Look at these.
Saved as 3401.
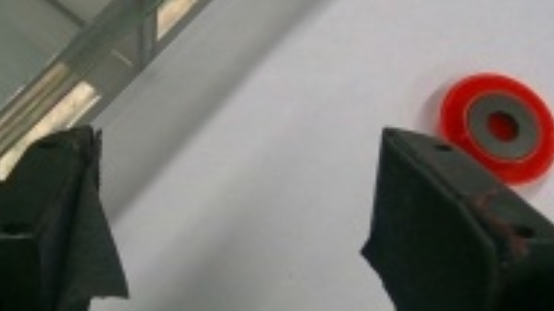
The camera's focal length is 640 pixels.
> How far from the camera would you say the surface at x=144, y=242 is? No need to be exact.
14 centimetres
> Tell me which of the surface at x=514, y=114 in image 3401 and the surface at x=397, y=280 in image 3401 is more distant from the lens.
the surface at x=514, y=114 in image 3401
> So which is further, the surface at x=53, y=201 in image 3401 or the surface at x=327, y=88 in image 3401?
the surface at x=327, y=88 in image 3401
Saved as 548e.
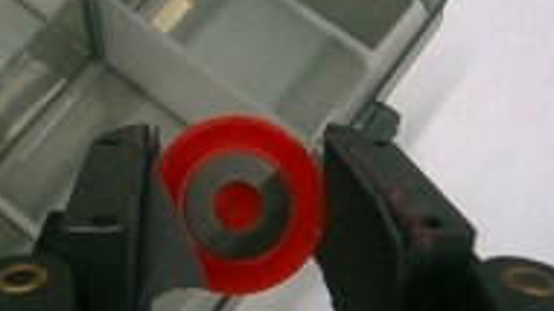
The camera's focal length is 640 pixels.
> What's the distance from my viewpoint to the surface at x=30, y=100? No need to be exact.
15 centimetres
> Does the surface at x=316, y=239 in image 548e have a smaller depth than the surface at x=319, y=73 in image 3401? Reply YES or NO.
YES
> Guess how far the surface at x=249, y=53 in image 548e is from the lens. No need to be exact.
18 centimetres
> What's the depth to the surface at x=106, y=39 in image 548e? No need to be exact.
15 centimetres
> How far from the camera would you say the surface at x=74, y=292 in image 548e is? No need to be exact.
7 centimetres
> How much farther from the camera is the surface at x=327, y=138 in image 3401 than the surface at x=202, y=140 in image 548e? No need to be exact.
7 centimetres
